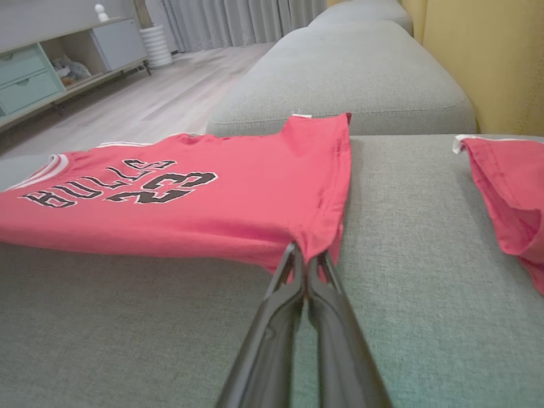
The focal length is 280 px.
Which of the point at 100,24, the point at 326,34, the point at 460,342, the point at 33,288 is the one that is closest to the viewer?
the point at 460,342

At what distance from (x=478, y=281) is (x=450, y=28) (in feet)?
2.939

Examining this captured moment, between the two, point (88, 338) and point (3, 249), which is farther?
point (3, 249)

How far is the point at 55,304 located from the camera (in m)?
0.209

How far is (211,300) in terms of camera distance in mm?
183

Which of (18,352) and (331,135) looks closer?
(18,352)

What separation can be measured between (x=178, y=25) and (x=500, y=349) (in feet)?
14.034

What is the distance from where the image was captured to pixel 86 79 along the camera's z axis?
7.805 ft

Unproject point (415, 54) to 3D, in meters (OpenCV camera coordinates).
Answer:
(0.366, -0.386, 0.703)

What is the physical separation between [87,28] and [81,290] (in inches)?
109.62

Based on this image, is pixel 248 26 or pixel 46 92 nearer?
pixel 46 92

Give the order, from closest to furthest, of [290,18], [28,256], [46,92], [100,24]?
[28,256] < [46,92] < [100,24] < [290,18]

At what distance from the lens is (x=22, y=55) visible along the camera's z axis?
6.085ft

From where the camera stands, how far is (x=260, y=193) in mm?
236

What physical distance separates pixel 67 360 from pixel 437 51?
115.6 centimetres

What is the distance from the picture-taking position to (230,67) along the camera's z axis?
102.13 inches

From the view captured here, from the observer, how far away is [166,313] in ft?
0.601

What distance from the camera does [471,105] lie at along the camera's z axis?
1.637 feet

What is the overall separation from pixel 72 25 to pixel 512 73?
3.177 m

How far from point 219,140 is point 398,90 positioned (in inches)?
13.88

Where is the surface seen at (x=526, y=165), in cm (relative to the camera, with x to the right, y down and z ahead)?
(18.1, -2.8, 18.0)

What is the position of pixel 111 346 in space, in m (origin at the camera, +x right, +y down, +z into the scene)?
(-0.098, 0.087, 0.173)

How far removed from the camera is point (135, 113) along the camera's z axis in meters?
1.968
